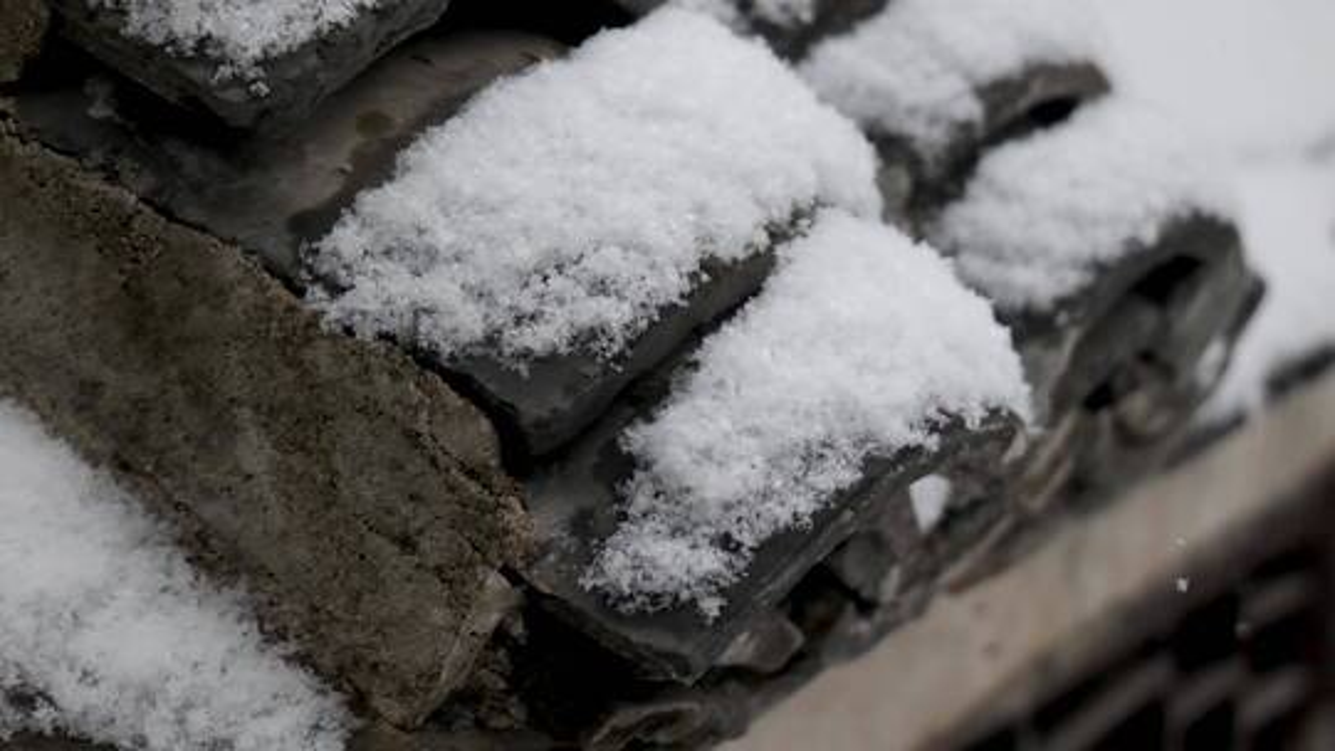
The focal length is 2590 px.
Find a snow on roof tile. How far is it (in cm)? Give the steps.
Position in the image: (589, 193)
Endpoints: (317, 302), (831, 109)
Apparent size = √((831 − 317)² + (302 − 109)²) = 549 px
Physical size ≈ 18.0 cm
Distance = focal length × physical size ÷ apparent size = 2590 × 18.0 ÷ 549 = 84.9 cm
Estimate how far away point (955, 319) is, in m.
0.92
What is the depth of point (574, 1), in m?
0.94
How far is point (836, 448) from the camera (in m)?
0.85
